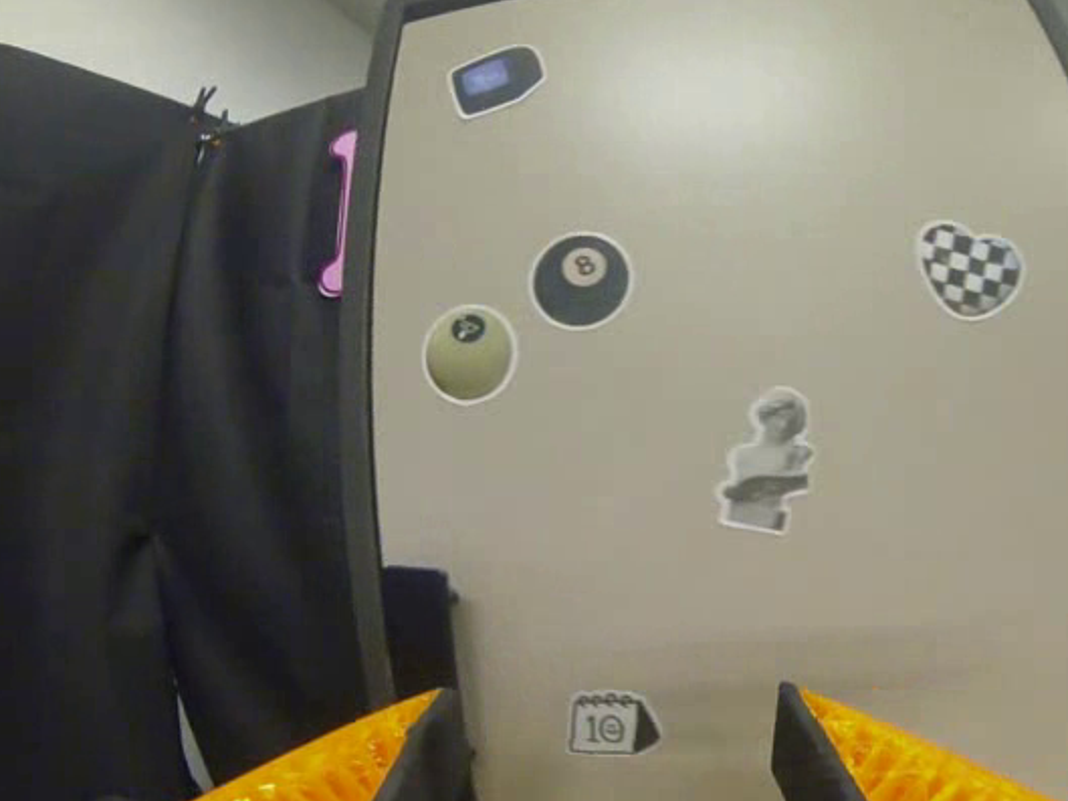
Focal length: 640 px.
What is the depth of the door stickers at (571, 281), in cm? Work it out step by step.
Physical size ≈ 4.5 cm
Opposite edges: (531, 281), (630, 281)
Size in the image = 630 - 531 = 99 px
Depth = focal length · physical size / size in the image = 640 · 4.5 / 99 = 29.1 cm
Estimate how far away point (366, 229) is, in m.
0.30
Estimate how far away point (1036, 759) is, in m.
0.23
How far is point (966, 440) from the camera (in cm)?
24.1
